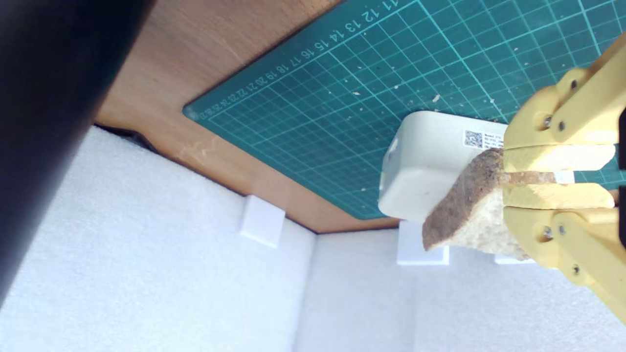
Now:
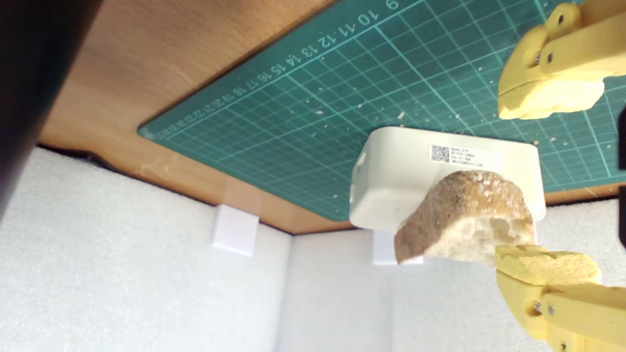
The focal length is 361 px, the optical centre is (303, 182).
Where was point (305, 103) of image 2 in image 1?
[343, 83]
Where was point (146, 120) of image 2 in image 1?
[192, 98]
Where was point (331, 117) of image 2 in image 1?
[367, 99]
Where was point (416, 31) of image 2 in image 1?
[456, 6]
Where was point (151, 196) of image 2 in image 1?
[187, 180]
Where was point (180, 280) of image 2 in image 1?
[207, 263]
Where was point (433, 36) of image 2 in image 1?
[472, 13]
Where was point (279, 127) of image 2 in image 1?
[315, 110]
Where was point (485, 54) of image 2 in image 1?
[522, 33]
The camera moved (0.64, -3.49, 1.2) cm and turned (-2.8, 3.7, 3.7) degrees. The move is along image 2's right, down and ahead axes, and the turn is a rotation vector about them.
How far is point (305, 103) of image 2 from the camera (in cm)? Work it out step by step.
Same point in image 1: (343, 83)
Lens distortion: small
With the camera's turn undone = (343, 83) rotated by (2.8, -3.7, -3.7) degrees = (313, 63)
Shift in y = 63 − 103 = -40 px
Pixels from centre = 63 − 182 = -119 px
Depth = (focal length × move down − pixels from centre × move ahead) / shift = (361 × (-3.49) − (-119) × 1.2) / (-40) = (-1259.89 − (-142.8)) / (-40) = -1117.09 / (-40) = 27.9 cm
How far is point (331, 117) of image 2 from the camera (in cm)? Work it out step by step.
Same point in image 1: (367, 99)
Lens distortion: small
With the camera's turn undone = (367, 99) rotated by (2.8, -3.7, -3.7) degrees = (338, 78)
Shift in y = 78 − 117 = -39 px
Pixels from centre = 78 − 182 = -104 px
Depth = (focal length × move down − pixels from centre × move ahead) / shift = (361 × (-3.49) − (-104) × 1.2) / (-39) = (-1259.89 − (-124.8)) / (-39) = -1135.09 / (-39) = 29.1 cm
